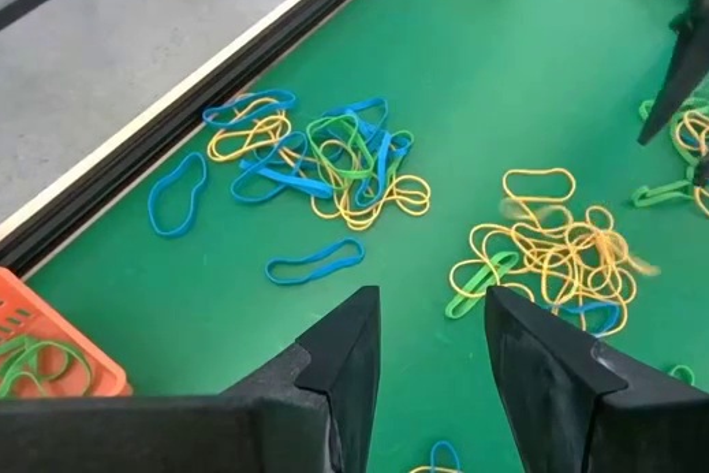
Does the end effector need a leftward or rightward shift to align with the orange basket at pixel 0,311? The answer is left.
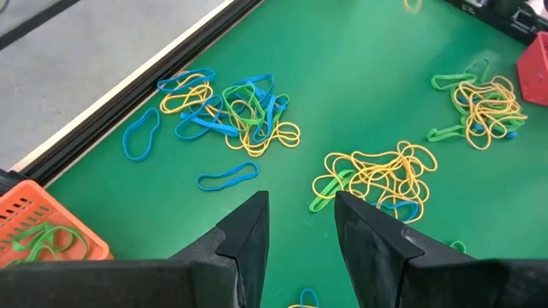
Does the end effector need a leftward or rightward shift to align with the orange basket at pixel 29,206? The answer is left.
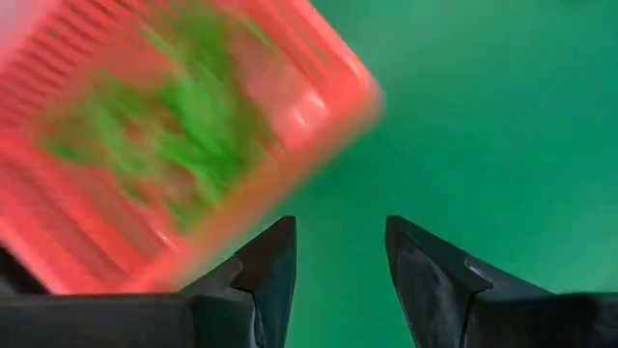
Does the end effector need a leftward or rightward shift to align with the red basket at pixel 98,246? The answer is left.
